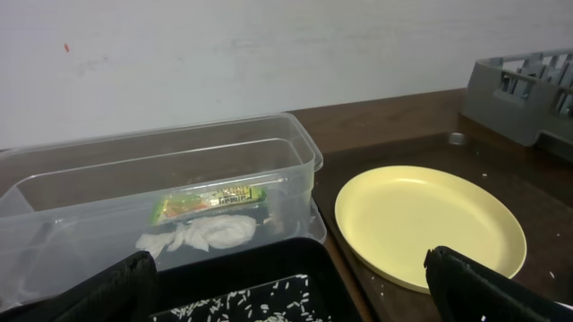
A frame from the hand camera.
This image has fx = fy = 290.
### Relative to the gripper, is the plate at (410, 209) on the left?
no

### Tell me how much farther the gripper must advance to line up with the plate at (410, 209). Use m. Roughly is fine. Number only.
0.21

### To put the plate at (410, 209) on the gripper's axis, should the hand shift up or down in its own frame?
down

